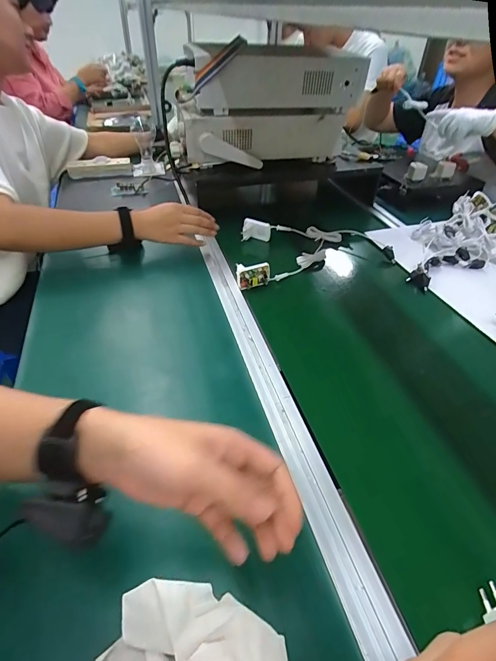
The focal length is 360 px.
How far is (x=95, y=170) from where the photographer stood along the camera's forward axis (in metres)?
0.993

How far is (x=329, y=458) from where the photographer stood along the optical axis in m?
0.854

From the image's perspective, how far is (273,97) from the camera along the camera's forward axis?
2.526 ft

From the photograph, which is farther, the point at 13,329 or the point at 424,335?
the point at 13,329

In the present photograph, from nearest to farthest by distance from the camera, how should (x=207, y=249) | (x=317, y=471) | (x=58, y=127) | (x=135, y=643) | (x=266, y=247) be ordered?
(x=135, y=643)
(x=317, y=471)
(x=207, y=249)
(x=266, y=247)
(x=58, y=127)

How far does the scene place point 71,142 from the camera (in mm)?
1062

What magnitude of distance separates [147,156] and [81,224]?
46.7 cm

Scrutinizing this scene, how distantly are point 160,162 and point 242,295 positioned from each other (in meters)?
0.629

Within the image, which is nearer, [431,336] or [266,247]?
[431,336]

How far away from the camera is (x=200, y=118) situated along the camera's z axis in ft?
2.481

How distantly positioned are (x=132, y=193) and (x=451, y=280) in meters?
0.769

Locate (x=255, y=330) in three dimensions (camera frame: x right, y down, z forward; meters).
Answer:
(0.012, 0.000, 0.591)

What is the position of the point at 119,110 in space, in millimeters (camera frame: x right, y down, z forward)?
(-624, -1073, 1747)

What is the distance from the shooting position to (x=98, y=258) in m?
0.696

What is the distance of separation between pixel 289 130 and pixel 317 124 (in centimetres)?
7.0

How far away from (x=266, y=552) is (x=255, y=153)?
0.822m

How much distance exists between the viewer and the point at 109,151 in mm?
1267

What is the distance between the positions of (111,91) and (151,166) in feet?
3.505

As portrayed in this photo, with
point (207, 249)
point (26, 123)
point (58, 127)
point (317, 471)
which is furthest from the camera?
point (58, 127)

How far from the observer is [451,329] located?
2.215 ft

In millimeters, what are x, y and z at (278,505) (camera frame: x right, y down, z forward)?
(22, 125, 257)

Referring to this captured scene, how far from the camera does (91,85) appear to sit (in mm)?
1710

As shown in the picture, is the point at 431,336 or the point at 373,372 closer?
the point at 431,336
